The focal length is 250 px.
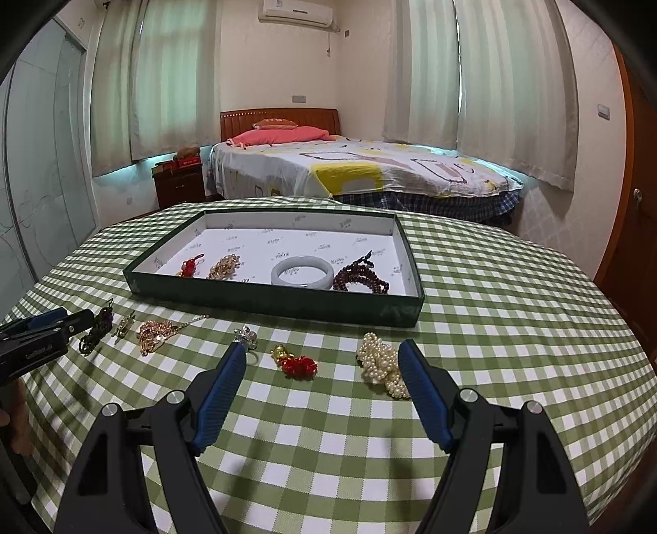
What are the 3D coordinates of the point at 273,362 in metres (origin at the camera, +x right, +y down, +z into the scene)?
(-0.036, 0.063, 0.185)

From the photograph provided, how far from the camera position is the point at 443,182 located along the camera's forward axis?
81.8cm

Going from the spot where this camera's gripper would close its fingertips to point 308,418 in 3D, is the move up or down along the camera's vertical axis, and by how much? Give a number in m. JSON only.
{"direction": "down", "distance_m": 0.052}

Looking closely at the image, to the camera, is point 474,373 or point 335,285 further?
point 335,285

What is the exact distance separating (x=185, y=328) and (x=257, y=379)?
9.7cm

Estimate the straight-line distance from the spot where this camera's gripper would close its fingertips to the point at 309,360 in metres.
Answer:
0.048

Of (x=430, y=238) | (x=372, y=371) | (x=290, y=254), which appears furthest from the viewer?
(x=430, y=238)

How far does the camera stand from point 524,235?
1.230 meters

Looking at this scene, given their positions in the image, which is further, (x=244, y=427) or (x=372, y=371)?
(x=372, y=371)

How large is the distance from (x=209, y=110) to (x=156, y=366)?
2517 millimetres

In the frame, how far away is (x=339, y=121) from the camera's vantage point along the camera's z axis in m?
2.561

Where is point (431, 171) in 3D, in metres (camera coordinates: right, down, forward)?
(0.447, -0.446, 0.876)

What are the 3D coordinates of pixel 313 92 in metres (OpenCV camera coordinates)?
(-0.086, -2.174, 2.293)

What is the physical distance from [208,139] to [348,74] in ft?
5.549

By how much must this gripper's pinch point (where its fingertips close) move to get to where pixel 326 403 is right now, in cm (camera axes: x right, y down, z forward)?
(0.3, 4.6, 2.8)

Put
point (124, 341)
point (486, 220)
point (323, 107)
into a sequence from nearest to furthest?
1. point (124, 341)
2. point (486, 220)
3. point (323, 107)

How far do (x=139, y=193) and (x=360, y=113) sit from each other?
241.9cm

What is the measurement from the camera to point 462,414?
61 millimetres

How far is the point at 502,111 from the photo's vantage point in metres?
0.967

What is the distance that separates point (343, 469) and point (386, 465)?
0.084 ft

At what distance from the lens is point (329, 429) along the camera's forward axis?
0.139 meters

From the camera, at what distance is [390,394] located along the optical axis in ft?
0.525

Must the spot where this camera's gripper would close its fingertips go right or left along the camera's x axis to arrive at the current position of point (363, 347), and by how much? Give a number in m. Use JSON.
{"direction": "right", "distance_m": 0.031}

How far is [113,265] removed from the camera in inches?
12.57

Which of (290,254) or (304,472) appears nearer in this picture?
(304,472)

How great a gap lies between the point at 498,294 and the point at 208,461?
33.3 centimetres

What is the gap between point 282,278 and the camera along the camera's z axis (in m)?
0.282
